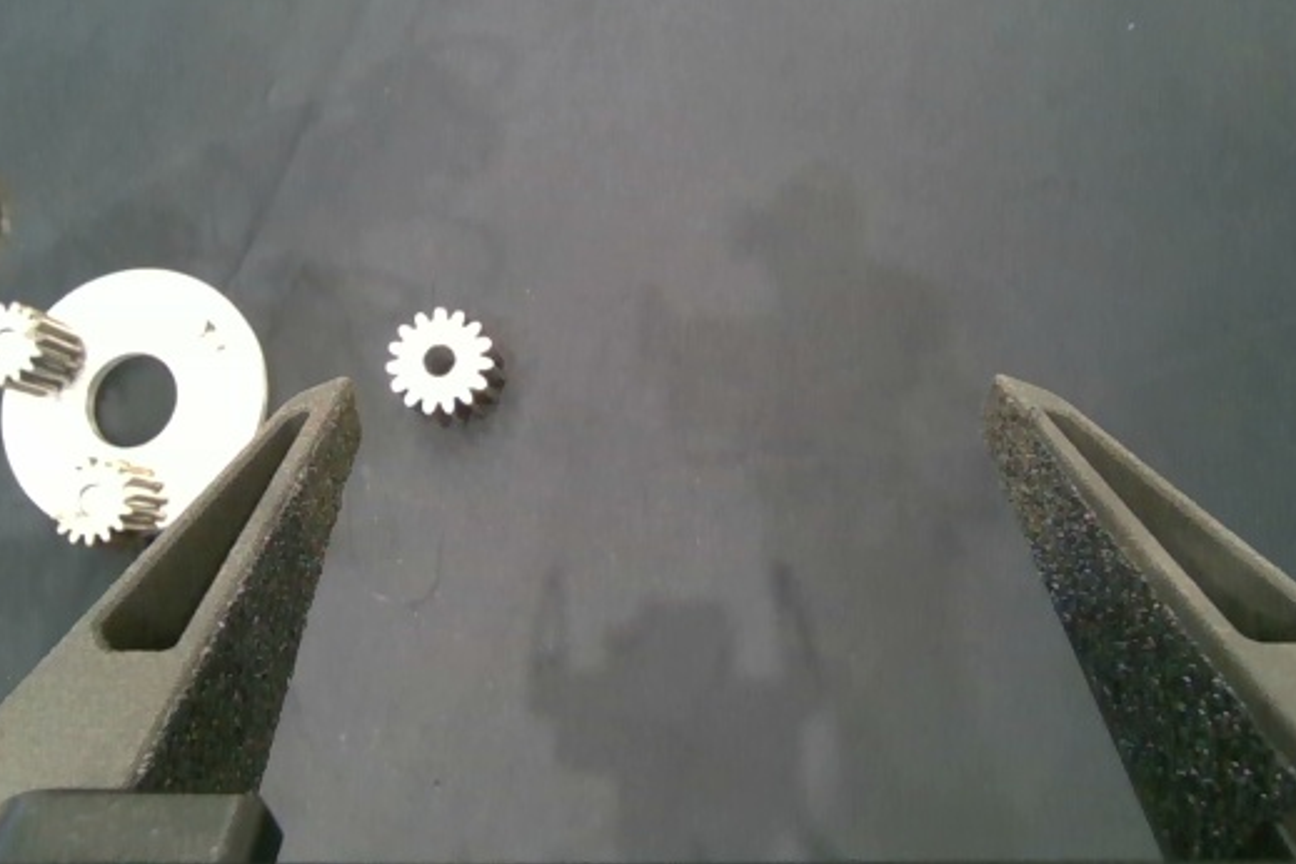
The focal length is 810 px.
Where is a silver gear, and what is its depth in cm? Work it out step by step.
Pixel: (116, 500)
Edge pixels: (108, 539), (115, 462)
Size in the image = √((115 - 108)² + (539 - 462)²) = 77 px
Real size ≈ 3.6 cm
Depth = focal length · real size / size in the image = 810 · 3.6 / 77 = 37.9 cm
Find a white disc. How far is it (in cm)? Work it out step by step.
Pixel: (143, 313)
Edge pixels: (31, 499), (223, 298)
Size in the image = √((223 - 31)² + (499 - 298)²) = 278 px
Real size ≈ 13.9 cm
Depth = focal length · real size / size in the image = 810 · 13.9 / 278 = 40.5 cm
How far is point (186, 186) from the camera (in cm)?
43.6
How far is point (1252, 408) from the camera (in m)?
0.37
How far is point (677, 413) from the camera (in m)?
0.39
